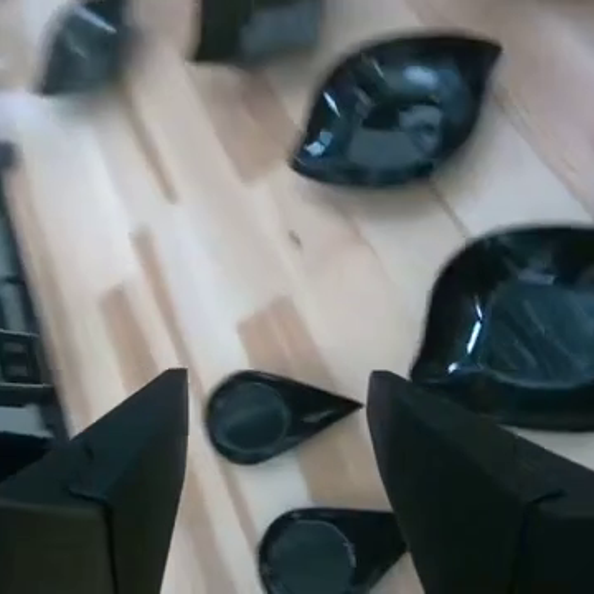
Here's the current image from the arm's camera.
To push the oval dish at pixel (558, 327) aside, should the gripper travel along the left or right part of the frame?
right
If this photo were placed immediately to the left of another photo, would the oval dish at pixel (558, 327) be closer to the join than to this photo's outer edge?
yes
